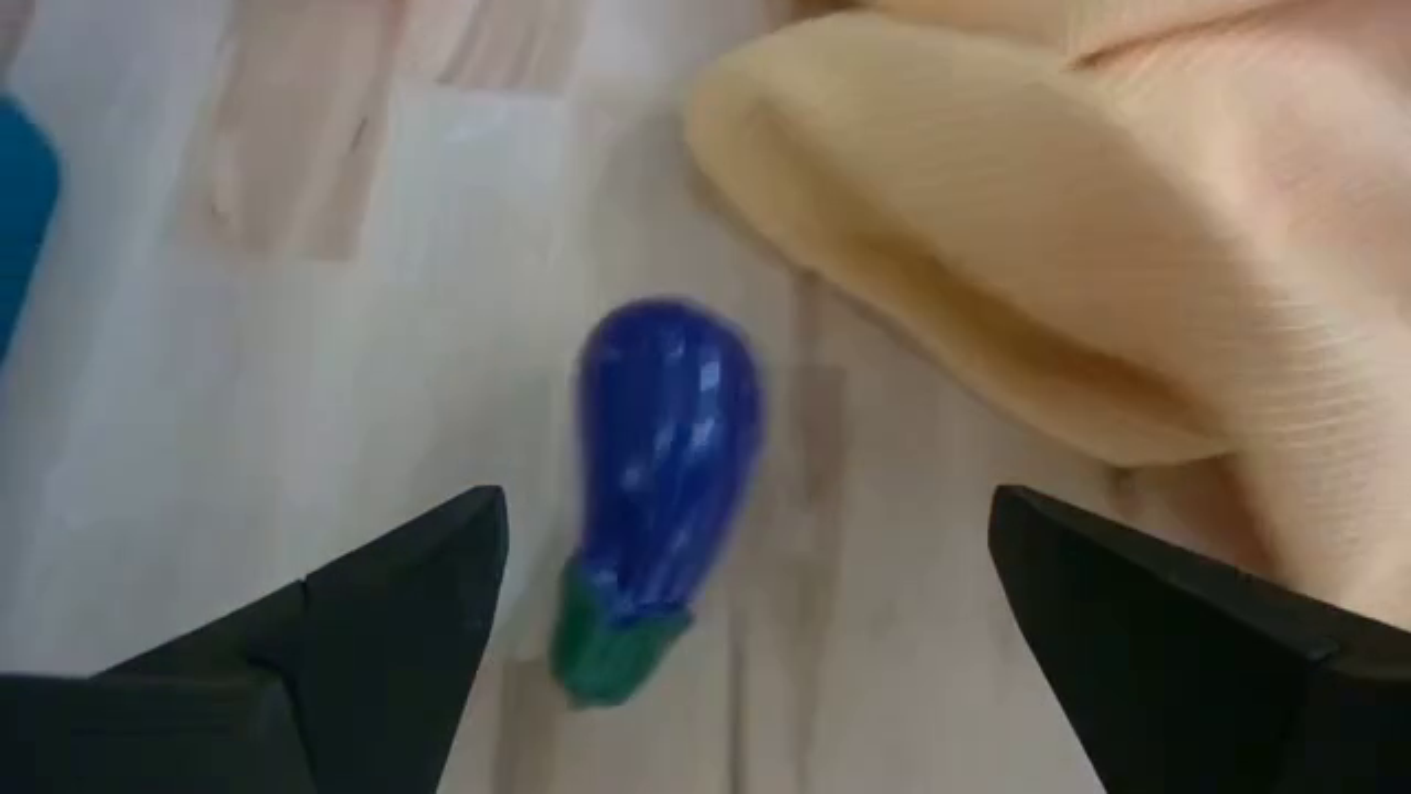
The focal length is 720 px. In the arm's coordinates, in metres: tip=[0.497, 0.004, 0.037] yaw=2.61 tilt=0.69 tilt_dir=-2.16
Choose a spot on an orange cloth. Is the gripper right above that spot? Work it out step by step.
Orange cloth: pixel (1090, 179)
Spot straight below the gripper: (744, 549)
Offset right in the image ≈ 0.052 m
Offset up in the image ≈ 0.054 m
Image right, in the arm's axes = (cos(yaw), sin(yaw)) = (cos(2.61), sin(2.61)) = (-0.862, 0.507)
Image up, in the arm's axes = (-sin(yaw), cos(yaw)) = (-0.507, -0.862)
Move = offset right × image right + offset up × image up = 0.052 × (-0.862, 0.507) + 0.054 × (-0.507, -0.862) = (-0.072, -0.020) m
Goal = tip + move = (0.497, 0.004) + (-0.072, -0.020) = (0.425, -0.016) m
Distance to move = √((-0.072)² + (-0.020)²) = 0.075 m
Lined up (within 0.02 m)? 0.075 ≥ 0.02, so no
